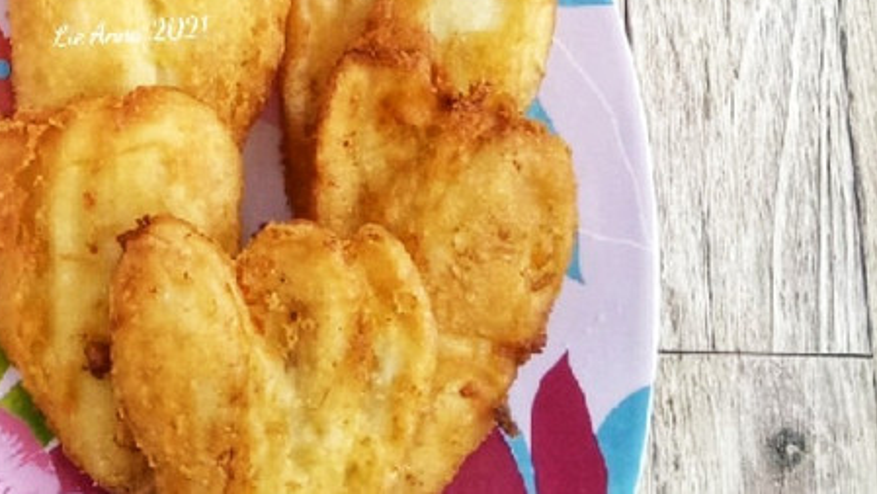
How far into the scene is the golden brown fried snack at (452,219), counting from the camera in cm? Number only.
57.6
Give me the range from the camera to the surface at (846,221). (in cm) Number only.
63.3
From this vantage point, how far off is the surface at (688,147) in cm? Number only.
63.3
distance from the golden brown fried snack at (452,219) to the surface at (448,65) in cm? Number only.
4.3
Give the depth of the surface at (98,194) relative to the camera. (in cm) Number only.
57.7
